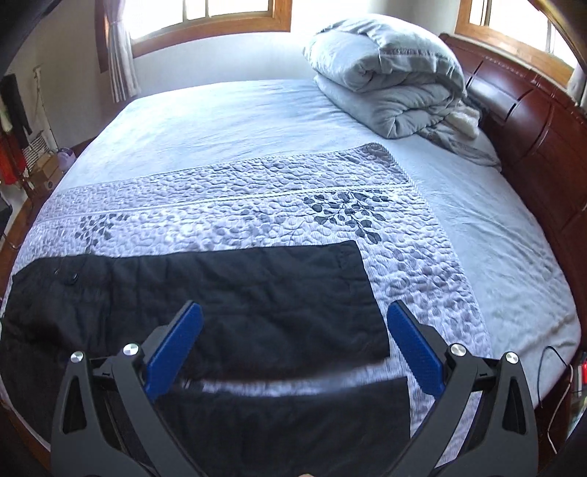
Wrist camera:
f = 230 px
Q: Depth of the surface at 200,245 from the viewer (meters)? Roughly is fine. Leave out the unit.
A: 0.39
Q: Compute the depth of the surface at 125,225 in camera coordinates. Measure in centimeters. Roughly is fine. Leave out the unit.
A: 41
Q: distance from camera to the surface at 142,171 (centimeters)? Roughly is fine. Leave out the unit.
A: 55
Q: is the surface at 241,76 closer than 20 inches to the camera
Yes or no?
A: No.
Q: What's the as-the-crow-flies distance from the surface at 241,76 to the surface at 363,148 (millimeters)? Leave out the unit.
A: 1532
